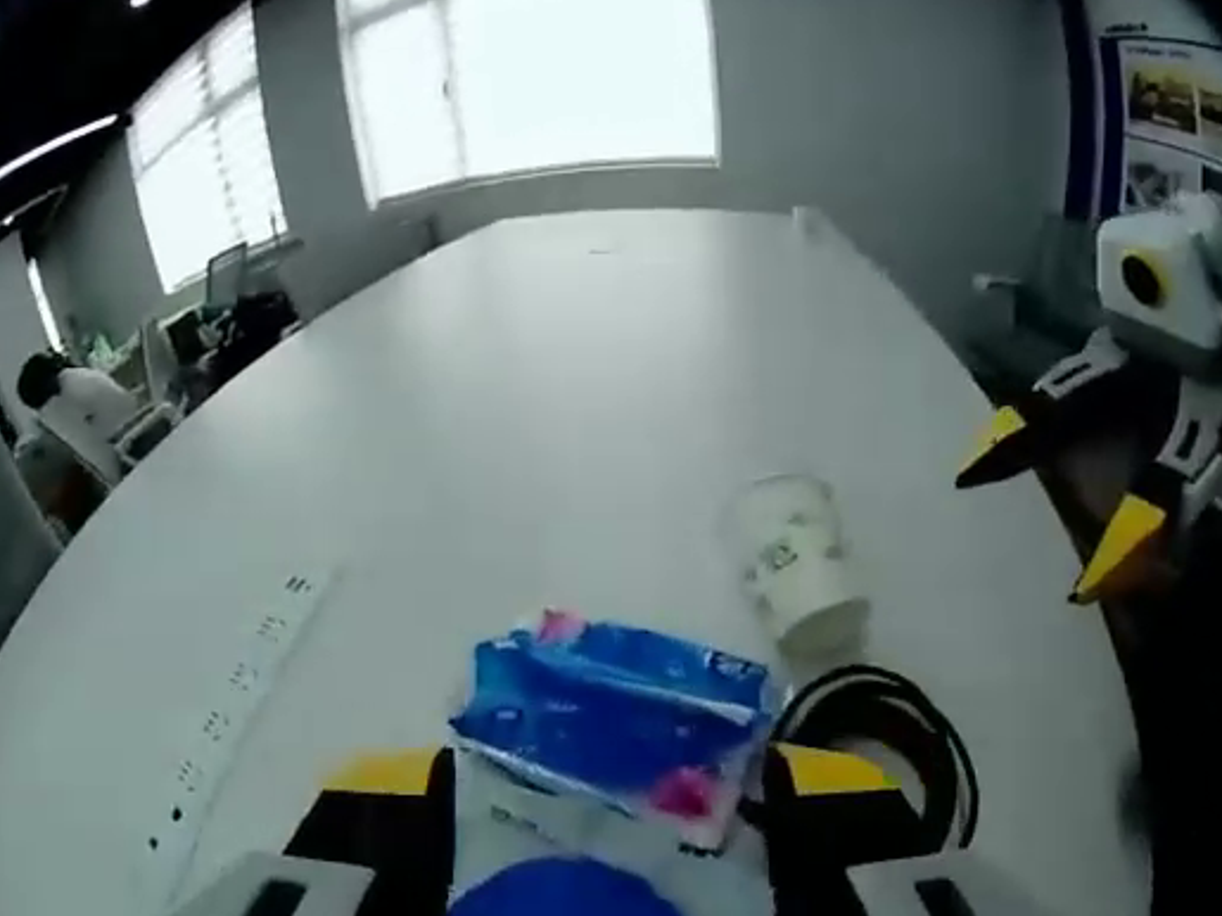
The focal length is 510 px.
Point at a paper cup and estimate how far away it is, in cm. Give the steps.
Location: (784, 518)
Opposite edges: (768, 477), (825, 654)
Size in pixels = √((825 - 768)² + (654 - 477)²) = 186 px
Physical size ≈ 10.2 cm
Depth = focal length × physical size / size in pixels = 510 × 10.2 / 186 = 28.0 cm
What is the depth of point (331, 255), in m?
2.19
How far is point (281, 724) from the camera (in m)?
0.25
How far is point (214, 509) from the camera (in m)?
0.44
